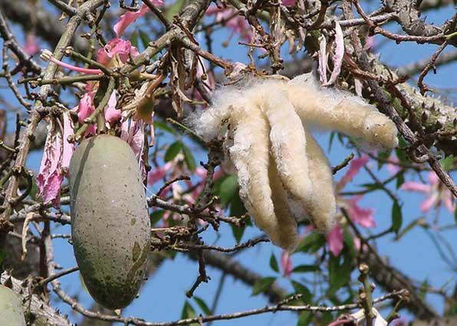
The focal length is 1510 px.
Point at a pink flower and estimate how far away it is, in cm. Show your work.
Position in the image: (55, 160)
Opposite edges: (46, 204), (64, 113)
Apparent size = √((64 - 46)² + (204 - 113)²) = 93 px
Actual size ≈ 9.2 cm
Distance = focal length · actual size / apparent size = 1510 · 9.2 / 93 = 149.4 cm
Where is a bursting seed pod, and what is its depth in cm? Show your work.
Position in the image: (287, 147)
Opposite edges: (280, 78), (295, 245)
Apparent size = √((295 - 280)² + (245 - 78)²) = 168 px
Actual size ≈ 15.9 cm
Distance = focal length · actual size / apparent size = 1510 · 15.9 / 168 = 142.9 cm
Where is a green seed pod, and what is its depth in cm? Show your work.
Position in the image: (109, 219)
Opposite edges: (101, 135), (116, 308)
Apparent size = √((116 - 101)² + (308 - 135)²) = 174 px
Actual size ≈ 15.0 cm
Distance = focal length · actual size / apparent size = 1510 · 15.0 / 174 = 130.2 cm
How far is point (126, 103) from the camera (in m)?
1.48
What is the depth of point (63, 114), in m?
1.50
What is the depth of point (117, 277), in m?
1.30
